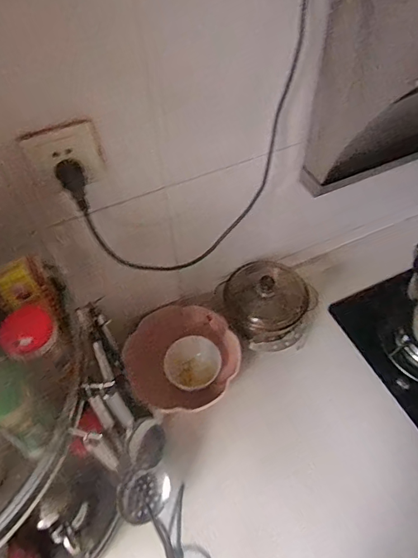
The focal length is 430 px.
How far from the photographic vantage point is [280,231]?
1403 millimetres

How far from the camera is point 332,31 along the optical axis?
59.1cm

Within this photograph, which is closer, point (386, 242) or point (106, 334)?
point (106, 334)

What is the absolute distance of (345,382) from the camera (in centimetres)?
87.6

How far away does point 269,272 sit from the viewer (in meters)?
0.889

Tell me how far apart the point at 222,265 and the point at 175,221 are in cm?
28.2

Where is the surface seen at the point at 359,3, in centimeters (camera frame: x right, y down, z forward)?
(20.1, -36.7, 57.0)

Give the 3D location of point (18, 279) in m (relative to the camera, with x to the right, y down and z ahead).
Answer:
(-0.212, 0.001, 0.475)

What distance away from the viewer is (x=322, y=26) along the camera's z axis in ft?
1.870

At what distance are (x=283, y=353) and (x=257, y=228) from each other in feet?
1.925

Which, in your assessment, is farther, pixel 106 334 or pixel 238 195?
pixel 238 195

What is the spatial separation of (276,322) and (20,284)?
528 mm

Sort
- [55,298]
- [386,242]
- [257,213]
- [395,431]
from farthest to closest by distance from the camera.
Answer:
[257,213] > [386,242] > [395,431] > [55,298]

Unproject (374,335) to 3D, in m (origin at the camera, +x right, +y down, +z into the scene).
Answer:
(0.363, 0.124, 0.937)

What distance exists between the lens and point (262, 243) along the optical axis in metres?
1.412

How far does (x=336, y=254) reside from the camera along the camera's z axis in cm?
115.4

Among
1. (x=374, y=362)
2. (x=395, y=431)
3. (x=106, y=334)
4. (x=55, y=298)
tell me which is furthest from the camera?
(x=374, y=362)

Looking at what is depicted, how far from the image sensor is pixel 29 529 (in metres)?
0.634

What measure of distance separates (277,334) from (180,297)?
0.214m

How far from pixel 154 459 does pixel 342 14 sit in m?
0.690

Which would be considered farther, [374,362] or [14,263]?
[374,362]

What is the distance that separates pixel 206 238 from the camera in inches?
29.89

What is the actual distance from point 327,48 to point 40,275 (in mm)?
499
